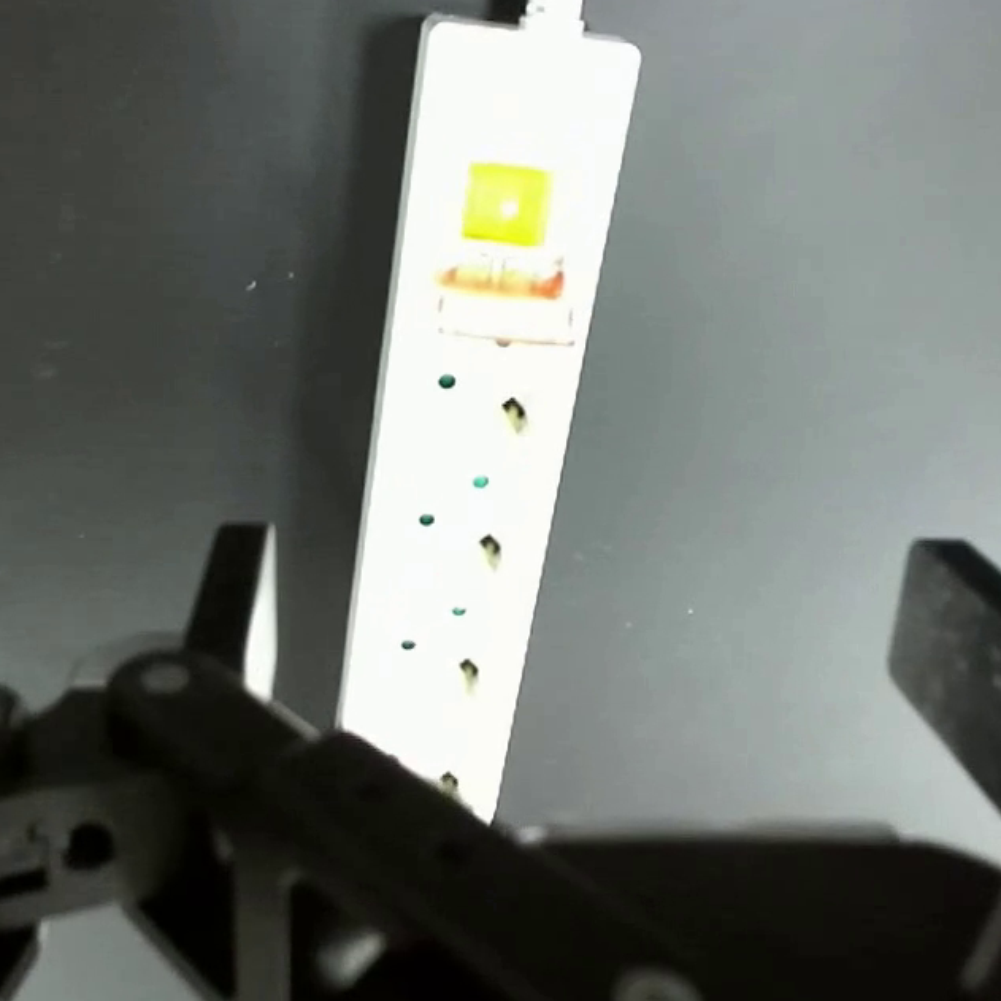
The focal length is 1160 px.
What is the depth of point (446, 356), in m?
0.297
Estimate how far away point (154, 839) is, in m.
0.116
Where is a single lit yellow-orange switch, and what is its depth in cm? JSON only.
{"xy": [506, 205], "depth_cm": 28.2}
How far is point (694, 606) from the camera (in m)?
0.369
